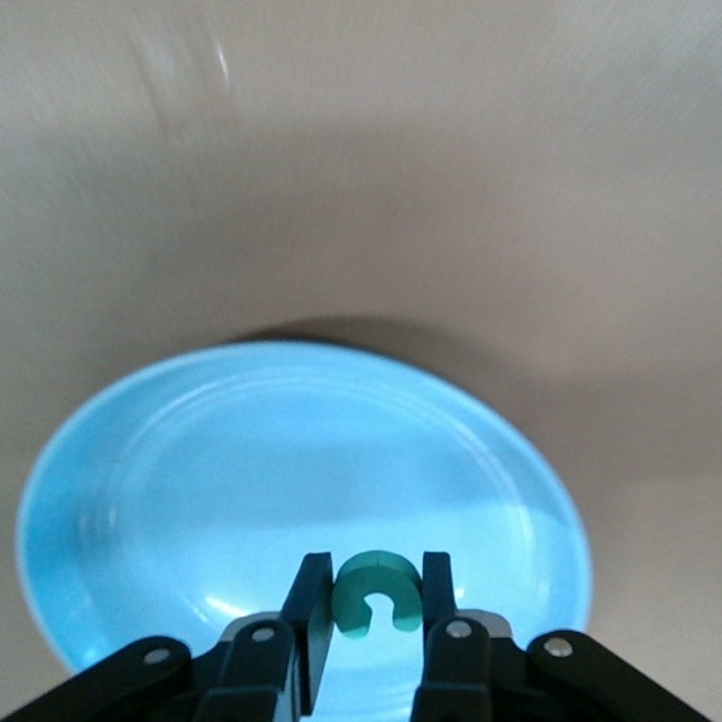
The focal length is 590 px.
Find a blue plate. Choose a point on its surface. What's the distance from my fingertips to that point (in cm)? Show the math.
Where the fingertips would meet: pixel (377, 588), depth ≈ 16.4 cm
Blue plate: pixel (176, 504), depth ≈ 21.2 cm
Ahead = object depth - fingertip depth = 21.2 - 16.4 = 4.8 cm
Right of the fingertips ≈ -7.6 cm
Down from the fingertips ≈ -1.2 cm
Total distance = sqrt(ahead^2 + right^2 + down^2) = sqrt(4.8^2 + (-7.6)^2 + (-1.2)^2) = 9.1 cm
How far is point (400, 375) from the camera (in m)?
0.18
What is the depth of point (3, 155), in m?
0.17
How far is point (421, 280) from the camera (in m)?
0.18
